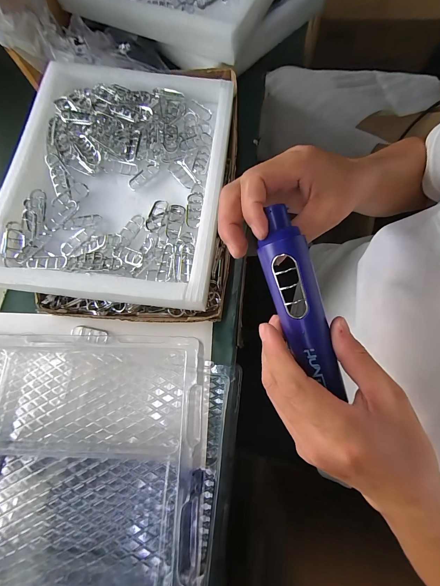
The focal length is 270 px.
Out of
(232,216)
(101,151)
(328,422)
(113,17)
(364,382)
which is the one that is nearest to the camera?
(328,422)

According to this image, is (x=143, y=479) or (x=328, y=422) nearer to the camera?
(x=328, y=422)

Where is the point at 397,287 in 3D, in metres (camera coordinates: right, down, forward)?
(0.202, -0.007, 0.299)

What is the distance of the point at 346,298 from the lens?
484 millimetres

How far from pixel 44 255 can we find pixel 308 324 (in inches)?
12.93

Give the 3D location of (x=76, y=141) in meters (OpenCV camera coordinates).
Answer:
(-0.204, -0.216, 0.378)

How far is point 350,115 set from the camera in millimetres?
837

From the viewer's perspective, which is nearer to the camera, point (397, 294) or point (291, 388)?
point (291, 388)

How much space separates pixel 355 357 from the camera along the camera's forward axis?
194 mm

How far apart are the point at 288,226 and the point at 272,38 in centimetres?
49.6

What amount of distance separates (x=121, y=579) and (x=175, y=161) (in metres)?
0.468

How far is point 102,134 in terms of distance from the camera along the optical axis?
0.376 metres

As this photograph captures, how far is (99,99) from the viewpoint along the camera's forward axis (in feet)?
1.262

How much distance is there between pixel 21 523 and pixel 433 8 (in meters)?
1.883

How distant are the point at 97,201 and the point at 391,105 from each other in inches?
39.78

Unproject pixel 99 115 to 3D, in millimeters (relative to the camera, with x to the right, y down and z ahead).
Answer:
(-173, -255, 381)

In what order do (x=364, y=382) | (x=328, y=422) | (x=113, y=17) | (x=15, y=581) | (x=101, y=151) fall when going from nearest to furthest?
1. (x=328, y=422)
2. (x=364, y=382)
3. (x=15, y=581)
4. (x=101, y=151)
5. (x=113, y=17)

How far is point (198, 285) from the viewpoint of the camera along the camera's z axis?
11.94 inches

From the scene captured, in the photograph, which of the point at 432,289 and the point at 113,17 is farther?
the point at 113,17

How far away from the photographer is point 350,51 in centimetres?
114.6

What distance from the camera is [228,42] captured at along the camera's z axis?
40.1 centimetres

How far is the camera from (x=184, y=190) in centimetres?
36.8

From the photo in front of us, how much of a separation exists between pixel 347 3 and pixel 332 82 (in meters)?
0.509
